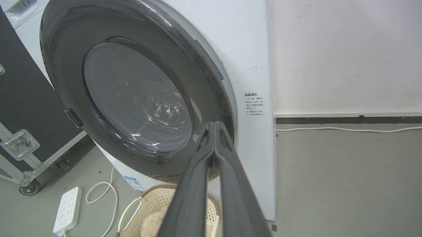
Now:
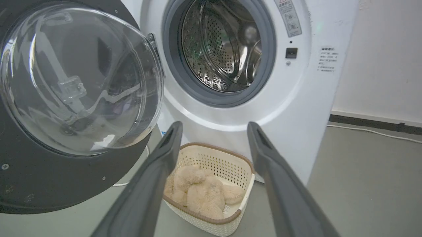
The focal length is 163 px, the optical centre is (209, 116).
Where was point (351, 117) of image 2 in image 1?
[313, 117]
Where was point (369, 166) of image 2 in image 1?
[337, 168]
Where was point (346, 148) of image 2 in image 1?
[313, 152]
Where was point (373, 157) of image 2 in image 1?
[340, 157]
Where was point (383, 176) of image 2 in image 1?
[352, 177]
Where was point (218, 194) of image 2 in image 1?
out of view
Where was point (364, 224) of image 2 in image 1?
out of view
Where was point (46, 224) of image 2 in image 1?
out of view
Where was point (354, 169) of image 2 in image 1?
[323, 174]
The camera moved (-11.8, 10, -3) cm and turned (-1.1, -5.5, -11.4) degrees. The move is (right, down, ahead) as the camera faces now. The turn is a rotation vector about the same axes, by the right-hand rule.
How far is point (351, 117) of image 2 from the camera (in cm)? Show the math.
In image 1: (313, 117)
Lens distortion: too large to triangulate
Estimated depth ≈ 80.2 cm
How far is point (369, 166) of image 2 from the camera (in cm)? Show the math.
In image 1: (337, 168)
Lens distortion: too large to triangulate
Estimated depth ≈ 60.9 cm
